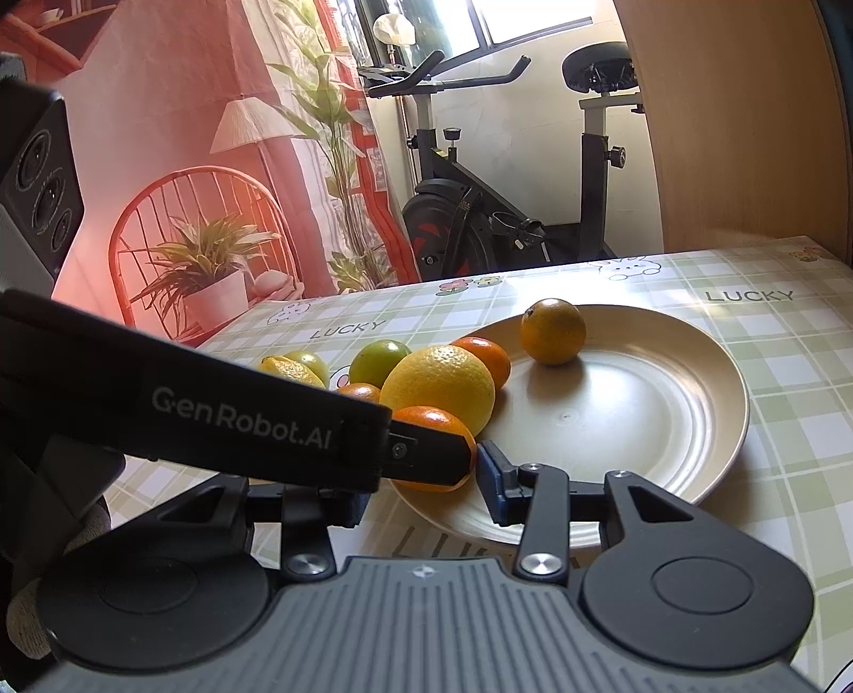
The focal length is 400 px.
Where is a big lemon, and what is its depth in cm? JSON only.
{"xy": [445, 376], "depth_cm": 18.9}
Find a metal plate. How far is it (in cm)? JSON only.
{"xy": [653, 398], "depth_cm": 19.2}
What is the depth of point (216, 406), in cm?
6.2
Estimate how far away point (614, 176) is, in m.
1.049
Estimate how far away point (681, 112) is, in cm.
37.2
